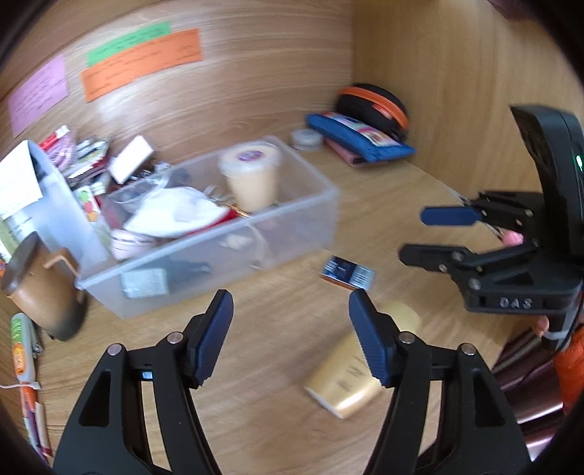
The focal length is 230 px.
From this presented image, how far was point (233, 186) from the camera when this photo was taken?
0.234 m

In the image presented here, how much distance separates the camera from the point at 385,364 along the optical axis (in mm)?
62

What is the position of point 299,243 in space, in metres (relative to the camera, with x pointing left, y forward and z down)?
(-0.007, 0.216, 0.006)

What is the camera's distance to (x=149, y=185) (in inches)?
10.00

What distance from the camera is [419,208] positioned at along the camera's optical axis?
0.942 feet

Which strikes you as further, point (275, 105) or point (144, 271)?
point (275, 105)

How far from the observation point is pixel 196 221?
0.693 ft

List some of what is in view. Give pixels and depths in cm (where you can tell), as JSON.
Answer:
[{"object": "lidded cream cup", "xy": [252, 175], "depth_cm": 21.9}, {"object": "small blue box", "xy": [348, 273], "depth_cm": 21.1}, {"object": "yellow tube", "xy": [350, 372], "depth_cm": 12.8}, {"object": "brown mug", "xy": [39, 288]}, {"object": "clear plastic bin", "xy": [204, 249]}]

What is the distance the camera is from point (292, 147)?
44.6 cm

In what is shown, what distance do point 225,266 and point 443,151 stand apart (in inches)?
15.22

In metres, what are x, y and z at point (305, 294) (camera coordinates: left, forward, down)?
(-0.013, 0.206, 0.054)

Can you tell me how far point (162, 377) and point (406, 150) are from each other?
425mm

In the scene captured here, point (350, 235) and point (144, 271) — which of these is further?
point (350, 235)

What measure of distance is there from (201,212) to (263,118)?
0.261 metres

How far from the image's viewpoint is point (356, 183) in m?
0.334

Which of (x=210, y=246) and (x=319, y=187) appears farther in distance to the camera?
(x=319, y=187)

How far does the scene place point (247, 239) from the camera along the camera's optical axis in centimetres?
18.3

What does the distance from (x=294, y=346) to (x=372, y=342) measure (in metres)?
0.111
